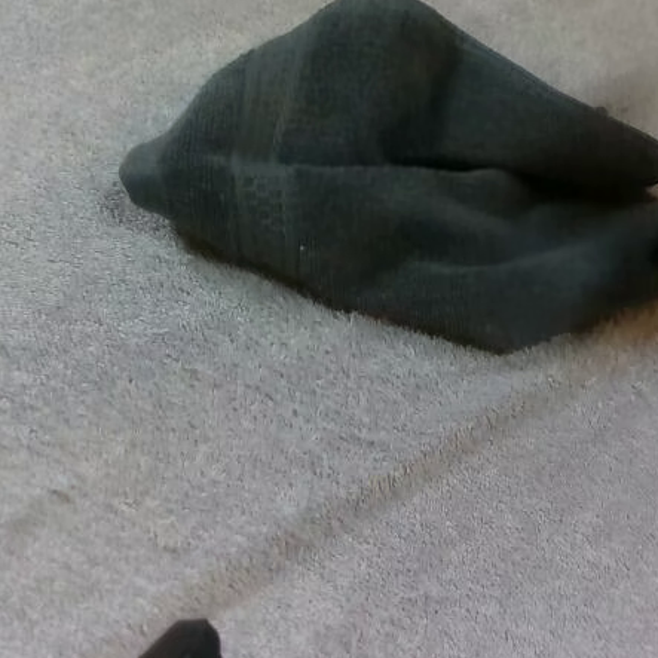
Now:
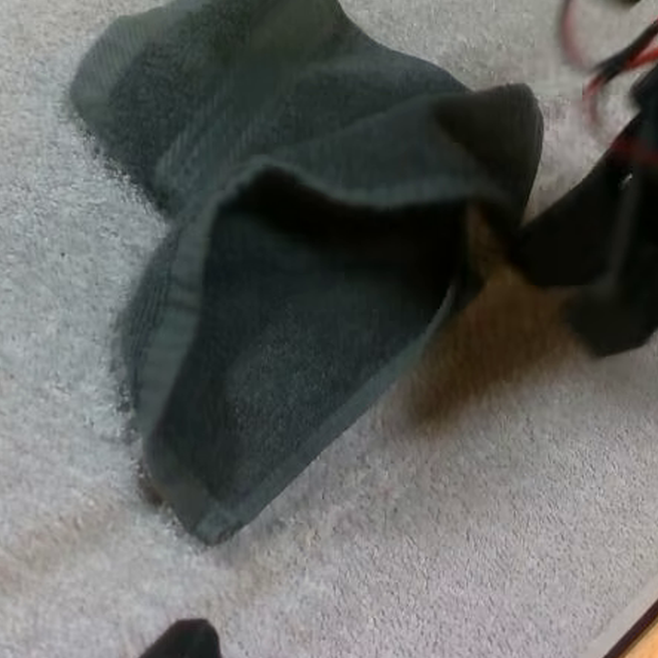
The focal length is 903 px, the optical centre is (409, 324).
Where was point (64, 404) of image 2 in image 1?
[131, 519]
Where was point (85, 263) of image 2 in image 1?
[150, 388]
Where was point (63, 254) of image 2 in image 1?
[130, 381]
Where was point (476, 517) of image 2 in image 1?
[513, 617]
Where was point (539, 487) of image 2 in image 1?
[575, 586]
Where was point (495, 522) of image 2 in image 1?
[532, 621]
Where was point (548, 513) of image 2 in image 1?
[584, 611]
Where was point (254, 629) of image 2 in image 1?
out of view
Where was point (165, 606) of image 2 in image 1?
out of view
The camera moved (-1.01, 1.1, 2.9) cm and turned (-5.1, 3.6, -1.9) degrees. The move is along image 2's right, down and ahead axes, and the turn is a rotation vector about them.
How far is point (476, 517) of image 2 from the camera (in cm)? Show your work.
Match in image 1: (513, 617)
Lens distortion: small
With the camera's turn undone = (513, 617) rotated by (5.1, -3.6, 1.9) degrees = (446, 531)
Disparity in x = 446 - 476 = -30 px
Pixels from centre = 446 - 409 = 37 px
Depth = (focal length · move right - pixels from centre · move ahead) / disparity = (903 · (-1.01) - 37 · 2.9) / (-30) = (-912.03 - 107.3) / (-30) = -1019.33 / (-30) = 34.0 cm
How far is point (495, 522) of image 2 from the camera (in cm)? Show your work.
Match in image 1: (532, 621)
Lens distortion: small
With the camera's turn undone = (532, 621) rotated by (5.1, -3.6, 1.9) degrees = (464, 536)
Disparity in x = 464 - 495 = -31 px
Pixels from centre = 464 - 409 = 55 px
Depth = (focal length · move right - pixels from centre · move ahead) / disparity = (903 · (-1.01) - 55 · 2.9) / (-31) = (-912.03 - 159.5) / (-31) = -1071.53 / (-31) = 34.6 cm
